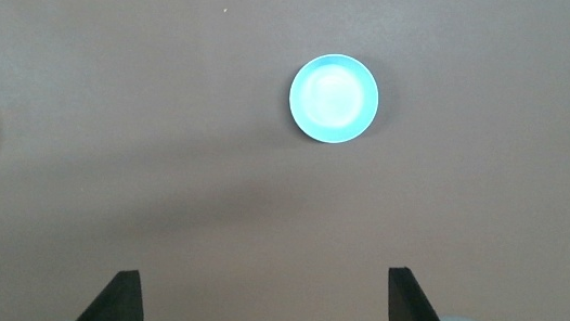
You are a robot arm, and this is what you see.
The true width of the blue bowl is 0.120 m.
